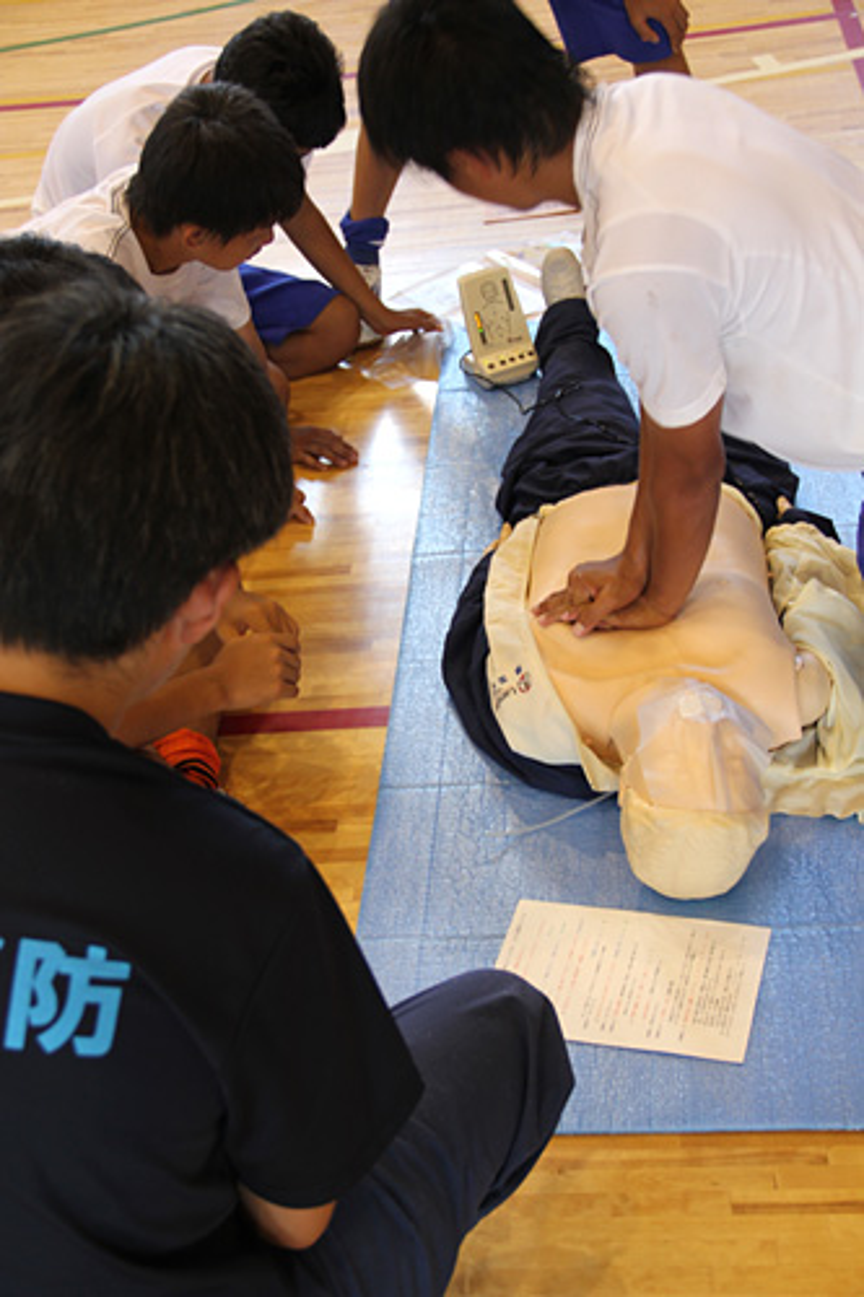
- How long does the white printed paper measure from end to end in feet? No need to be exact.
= 1
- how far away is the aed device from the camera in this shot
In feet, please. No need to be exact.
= 11
